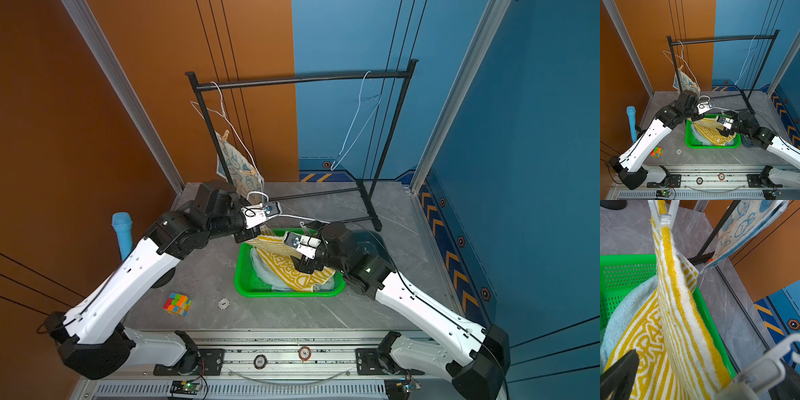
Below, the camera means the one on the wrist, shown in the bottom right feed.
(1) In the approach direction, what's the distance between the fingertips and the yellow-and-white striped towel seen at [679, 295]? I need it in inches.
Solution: About 1.4 in
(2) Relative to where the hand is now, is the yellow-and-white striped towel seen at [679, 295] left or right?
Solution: Left
